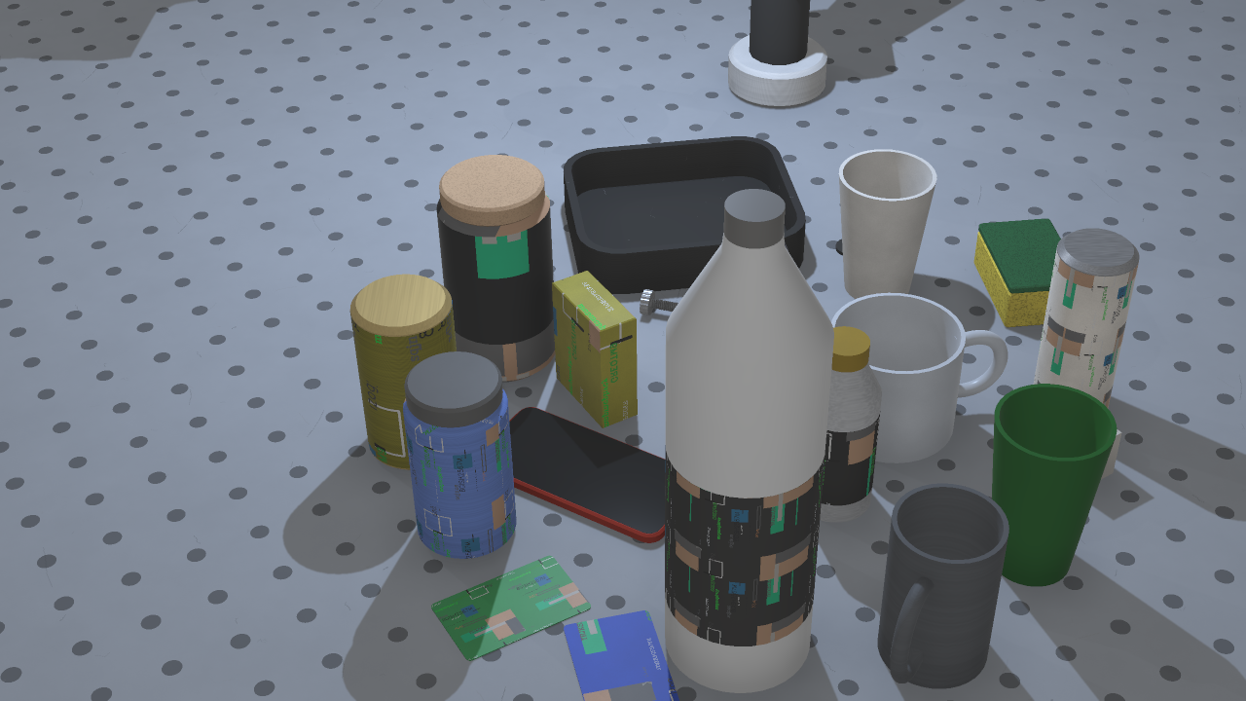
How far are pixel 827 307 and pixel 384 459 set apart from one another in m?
0.365

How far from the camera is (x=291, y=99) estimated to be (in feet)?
5.118

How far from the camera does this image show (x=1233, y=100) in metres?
1.536

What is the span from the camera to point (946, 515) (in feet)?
3.270

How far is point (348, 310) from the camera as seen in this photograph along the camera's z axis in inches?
51.24

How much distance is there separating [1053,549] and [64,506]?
0.641 m

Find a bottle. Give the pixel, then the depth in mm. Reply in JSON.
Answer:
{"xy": [745, 457], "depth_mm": 884}

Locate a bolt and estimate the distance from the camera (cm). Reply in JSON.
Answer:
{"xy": [653, 303], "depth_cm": 128.4}

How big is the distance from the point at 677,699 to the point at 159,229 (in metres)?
0.650

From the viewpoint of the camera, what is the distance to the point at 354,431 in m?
1.188

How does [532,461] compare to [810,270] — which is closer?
[532,461]

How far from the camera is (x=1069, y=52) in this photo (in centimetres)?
161.2

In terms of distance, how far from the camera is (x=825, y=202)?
1411mm

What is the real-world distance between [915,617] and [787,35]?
717 mm

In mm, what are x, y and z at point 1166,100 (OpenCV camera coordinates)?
(491, -226, 1537)

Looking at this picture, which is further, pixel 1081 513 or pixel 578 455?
pixel 578 455

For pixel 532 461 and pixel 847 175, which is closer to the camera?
pixel 532 461

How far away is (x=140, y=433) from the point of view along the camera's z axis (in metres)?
1.189

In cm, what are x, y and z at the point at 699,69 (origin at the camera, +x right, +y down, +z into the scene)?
(7.2, -26.3, 159.5)
